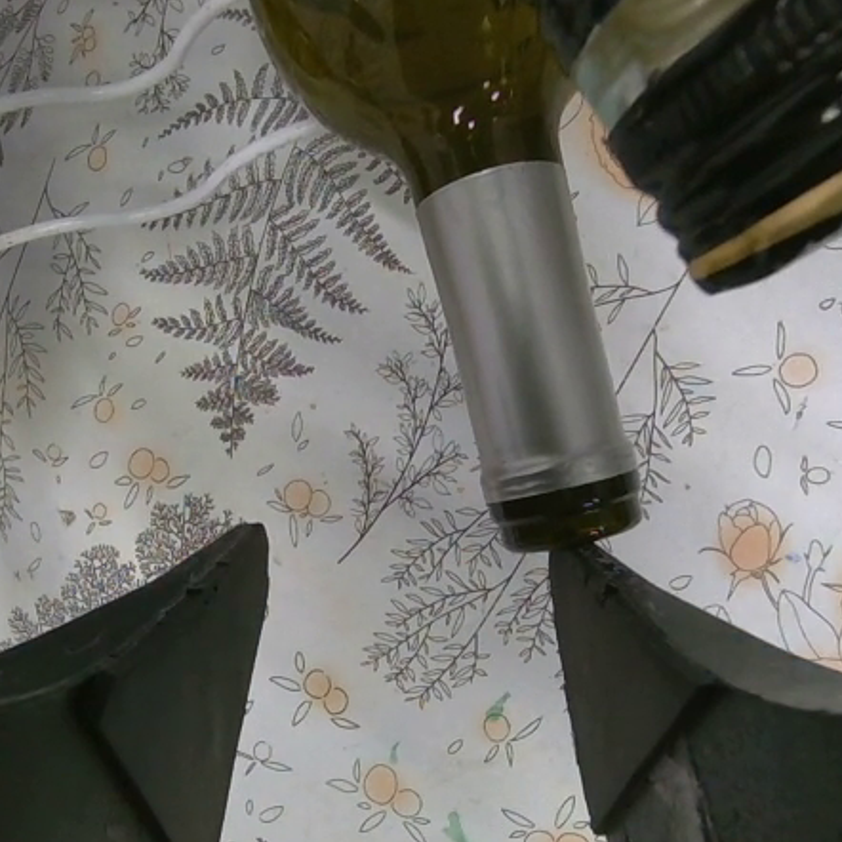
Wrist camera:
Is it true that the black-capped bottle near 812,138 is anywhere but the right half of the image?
no
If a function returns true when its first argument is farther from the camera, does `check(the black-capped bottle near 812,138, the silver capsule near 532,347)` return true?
no
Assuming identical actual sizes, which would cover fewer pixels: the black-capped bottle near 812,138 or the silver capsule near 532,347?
the silver capsule
